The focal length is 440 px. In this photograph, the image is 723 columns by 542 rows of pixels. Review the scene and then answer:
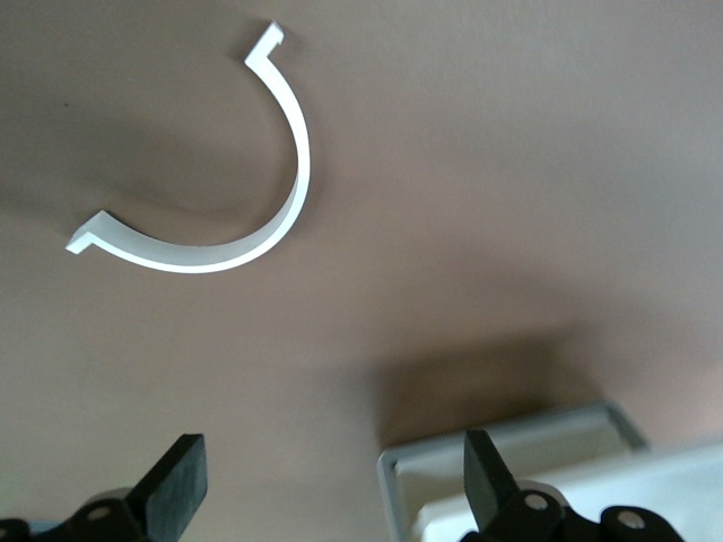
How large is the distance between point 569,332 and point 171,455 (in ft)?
1.28

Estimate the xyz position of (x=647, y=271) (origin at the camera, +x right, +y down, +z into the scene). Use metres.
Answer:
(0.256, -0.004, 0.393)

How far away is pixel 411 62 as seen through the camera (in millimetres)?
268

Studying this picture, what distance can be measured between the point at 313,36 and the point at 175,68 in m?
0.08

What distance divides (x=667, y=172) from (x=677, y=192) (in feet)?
0.08

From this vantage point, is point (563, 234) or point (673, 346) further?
point (673, 346)

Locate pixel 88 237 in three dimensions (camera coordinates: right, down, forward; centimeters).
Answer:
(-18.1, -2.5, 28.5)

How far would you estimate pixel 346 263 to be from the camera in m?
0.34

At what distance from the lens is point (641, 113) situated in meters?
0.31

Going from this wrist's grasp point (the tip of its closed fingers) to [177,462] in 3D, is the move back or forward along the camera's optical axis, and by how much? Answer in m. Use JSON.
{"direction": "back", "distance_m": 0.036}

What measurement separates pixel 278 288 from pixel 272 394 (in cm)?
12.4

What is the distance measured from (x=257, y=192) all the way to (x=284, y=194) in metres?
0.02

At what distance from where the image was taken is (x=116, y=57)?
0.806 feet

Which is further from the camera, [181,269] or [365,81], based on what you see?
[181,269]

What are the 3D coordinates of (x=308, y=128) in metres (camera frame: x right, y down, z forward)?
(-0.036, -0.095, 0.282)

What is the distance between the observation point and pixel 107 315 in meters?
0.34

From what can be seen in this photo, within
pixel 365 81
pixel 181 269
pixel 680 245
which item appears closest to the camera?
pixel 365 81

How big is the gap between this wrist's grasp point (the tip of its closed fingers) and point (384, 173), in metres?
0.20

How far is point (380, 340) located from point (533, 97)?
0.23 meters

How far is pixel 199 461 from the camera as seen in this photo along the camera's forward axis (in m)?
0.14

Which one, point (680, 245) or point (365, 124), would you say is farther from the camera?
point (680, 245)

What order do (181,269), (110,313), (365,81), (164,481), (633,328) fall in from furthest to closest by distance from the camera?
(633,328)
(110,313)
(181,269)
(365,81)
(164,481)

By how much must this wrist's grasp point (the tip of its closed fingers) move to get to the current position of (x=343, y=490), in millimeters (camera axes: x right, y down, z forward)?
(-15, 198, 362)

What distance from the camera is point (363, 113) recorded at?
28.2 cm

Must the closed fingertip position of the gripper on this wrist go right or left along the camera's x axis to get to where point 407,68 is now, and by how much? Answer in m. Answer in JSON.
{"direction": "right", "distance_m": 0.036}

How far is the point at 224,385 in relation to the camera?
1.314 ft

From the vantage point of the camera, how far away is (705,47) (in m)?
0.29
